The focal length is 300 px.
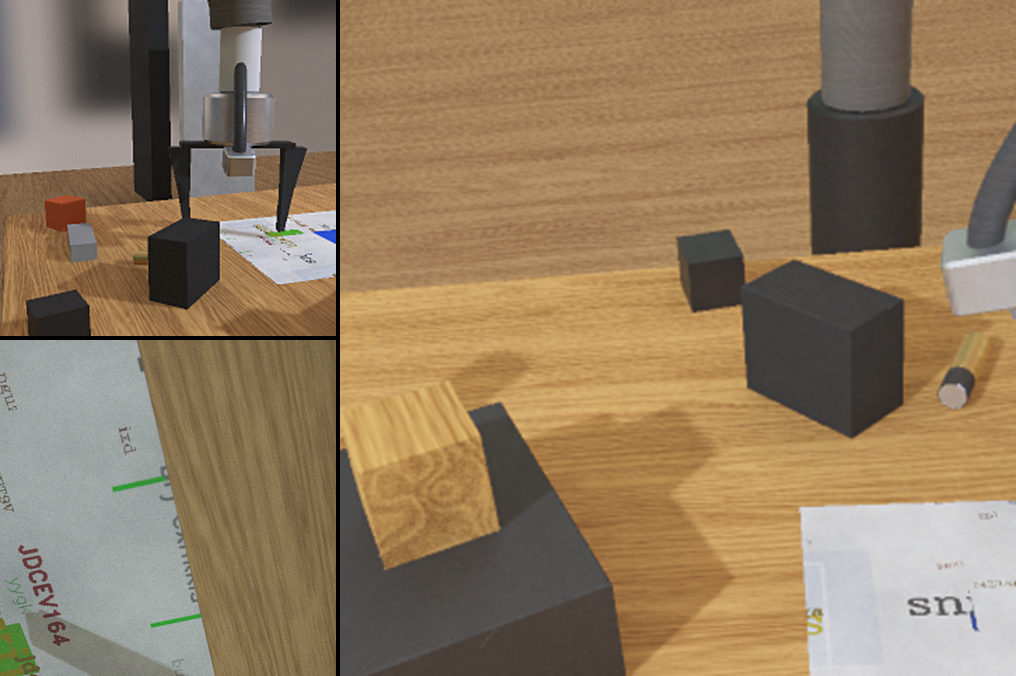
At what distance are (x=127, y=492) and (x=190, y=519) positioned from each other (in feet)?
0.068

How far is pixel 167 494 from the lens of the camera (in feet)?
0.304

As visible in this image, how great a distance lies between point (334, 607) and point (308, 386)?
72 millimetres

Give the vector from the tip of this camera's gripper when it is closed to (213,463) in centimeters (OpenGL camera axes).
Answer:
(1.6, 4.7, 0.0)

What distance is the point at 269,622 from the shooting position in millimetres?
102

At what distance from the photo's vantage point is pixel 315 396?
0.277 feet

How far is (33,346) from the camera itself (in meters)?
0.085

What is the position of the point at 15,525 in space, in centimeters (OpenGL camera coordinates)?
(-4.7, -0.5, -9.7)

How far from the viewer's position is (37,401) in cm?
8.8

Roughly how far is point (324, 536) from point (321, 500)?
0.47 inches

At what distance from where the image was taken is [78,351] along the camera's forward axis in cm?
8.4

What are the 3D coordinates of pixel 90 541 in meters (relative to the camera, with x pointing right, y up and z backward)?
(-0.024, -0.010, -0.097)

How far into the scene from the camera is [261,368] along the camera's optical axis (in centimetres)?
8.3

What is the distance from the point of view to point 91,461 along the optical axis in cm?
9.1

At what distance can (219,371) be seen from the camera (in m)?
0.084

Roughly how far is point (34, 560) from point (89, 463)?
0.119 ft

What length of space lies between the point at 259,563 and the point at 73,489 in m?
0.062

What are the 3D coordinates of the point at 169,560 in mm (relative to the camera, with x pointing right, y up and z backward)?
(1, -17, -98)

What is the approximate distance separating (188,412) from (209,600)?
2.37 inches
